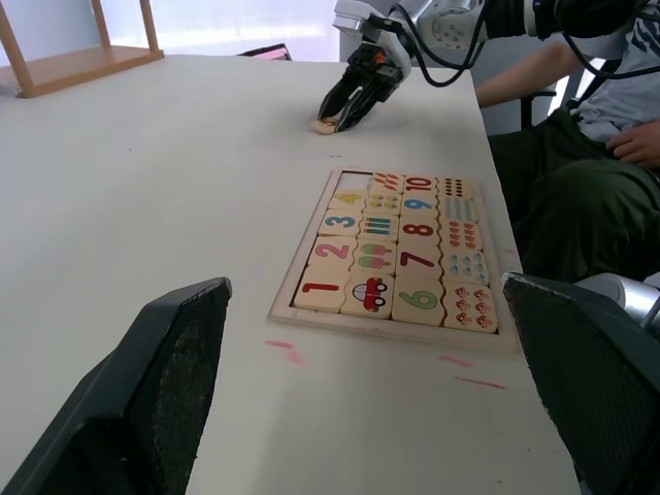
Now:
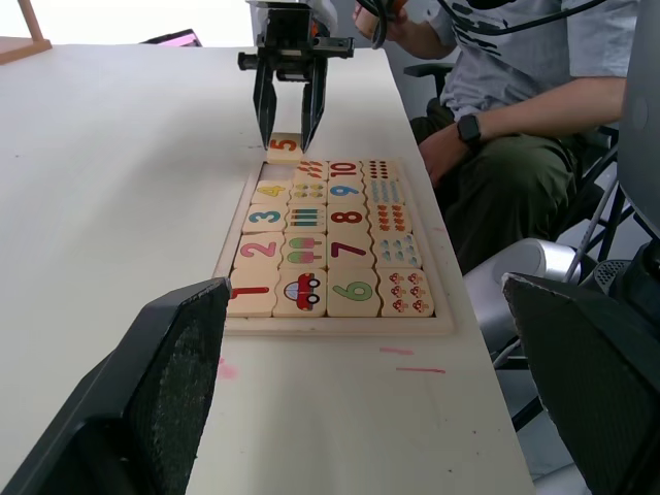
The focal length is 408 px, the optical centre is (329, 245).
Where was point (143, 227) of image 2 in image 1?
[230, 220]
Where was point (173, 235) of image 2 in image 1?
[256, 230]
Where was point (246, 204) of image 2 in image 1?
[324, 208]
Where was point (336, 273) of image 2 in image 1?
[403, 281]
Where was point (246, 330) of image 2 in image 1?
[315, 322]
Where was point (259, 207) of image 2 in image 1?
[335, 212]
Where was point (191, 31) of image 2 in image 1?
[283, 45]
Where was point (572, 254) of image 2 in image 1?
[656, 294]
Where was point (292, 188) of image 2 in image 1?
[368, 197]
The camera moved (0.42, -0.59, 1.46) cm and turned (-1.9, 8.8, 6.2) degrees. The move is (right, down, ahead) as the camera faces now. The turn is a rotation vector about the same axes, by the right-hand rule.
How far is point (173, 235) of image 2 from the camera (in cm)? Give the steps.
In image 1: (256, 230)
Lens distortion: small
With the camera's turn undone = (256, 230) rotated by (1.9, -8.8, -6.2) degrees = (187, 227)
Disparity in x = 187 − 173 = 14 px
Pixels from centre = 187 − 329 = -142 px
Depth = (focal length × move right − pixels from centre × move ahead) / disparity = (408 × 0.42 − (-142) × 1.46) / 14 = (171.36 − (-207.32)) / 14 = 378.68 / 14 = 27.0 cm
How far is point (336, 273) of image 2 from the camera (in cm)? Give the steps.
In image 1: (403, 281)
Lens distortion: small
With the camera's turn undone = (403, 281) rotated by (1.9, -8.8, -6.2) degrees = (342, 262)
Disparity in y = 262 − 273 = -11 px
Pixels from centre = 262 − 245 = 17 px
Depth = (focal length × move down − pixels from centre × move ahead) / disparity = (408 × (-0.59) − 17 × 1.46) / (-11) = (-240.72 − 24.82) / (-11) = -265.54 / (-11) = 24.1 cm
